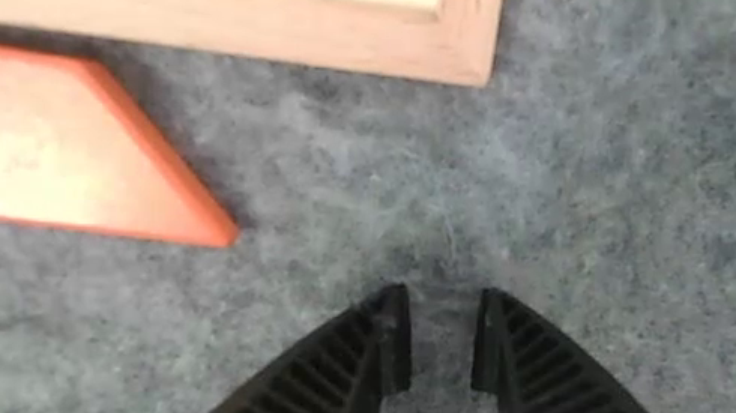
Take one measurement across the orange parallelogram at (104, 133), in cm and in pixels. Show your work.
Real size ≈ 2.4 cm
Edges: (92, 230), (112, 75)
Size in the image = √((112 - 92)² + (230 - 75)²) = 156 px
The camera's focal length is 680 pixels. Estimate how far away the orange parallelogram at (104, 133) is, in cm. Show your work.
Depth = focal length · real size / size in the image = 680 · 2.4 / 156 = 10.5 cm
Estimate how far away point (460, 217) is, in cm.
12.0
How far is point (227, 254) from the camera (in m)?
0.115
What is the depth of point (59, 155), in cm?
10.2
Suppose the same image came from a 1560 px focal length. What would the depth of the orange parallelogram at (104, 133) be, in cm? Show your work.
Depth = focal length · real size / size in the image = 1560 · 2.4 / 156 = 24.0 cm
